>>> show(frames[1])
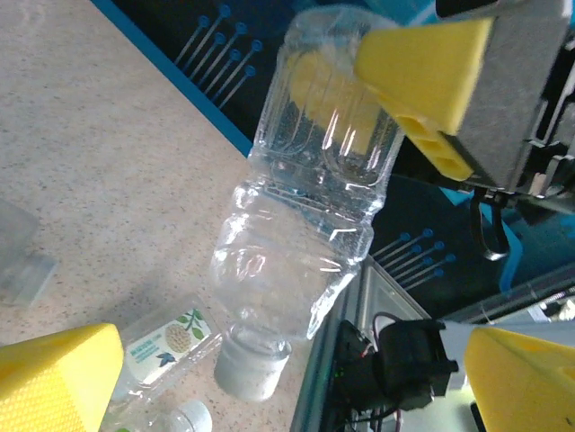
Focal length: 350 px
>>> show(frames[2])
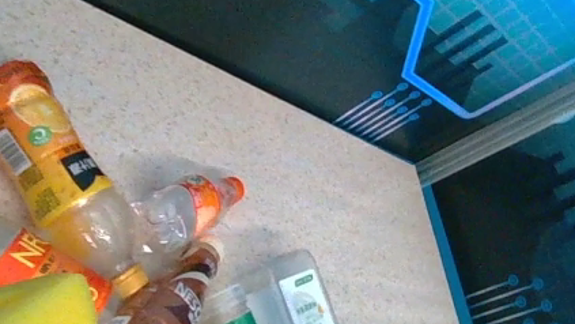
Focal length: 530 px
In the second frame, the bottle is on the left.
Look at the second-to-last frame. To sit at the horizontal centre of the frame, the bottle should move right.
